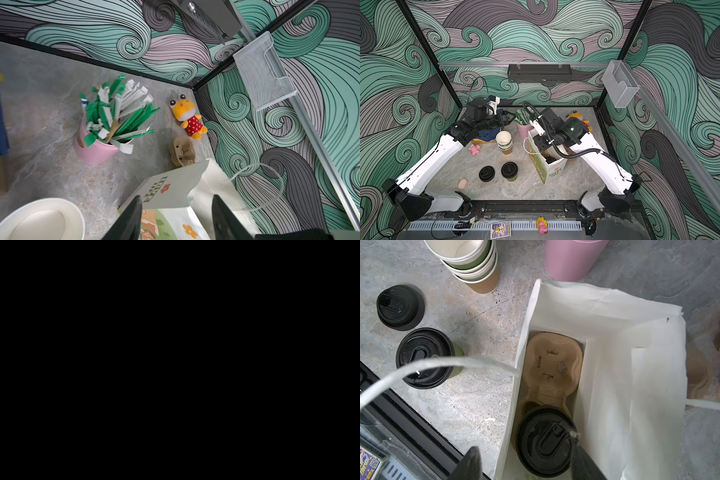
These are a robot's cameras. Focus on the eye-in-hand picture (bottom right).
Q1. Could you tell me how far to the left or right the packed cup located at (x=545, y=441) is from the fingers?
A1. 30 mm right

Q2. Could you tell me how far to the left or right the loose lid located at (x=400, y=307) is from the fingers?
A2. 250 mm left

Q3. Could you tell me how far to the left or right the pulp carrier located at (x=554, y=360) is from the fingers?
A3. 60 mm right

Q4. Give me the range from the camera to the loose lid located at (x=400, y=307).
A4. 390 mm

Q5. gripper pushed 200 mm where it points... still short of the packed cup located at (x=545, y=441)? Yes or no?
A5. no

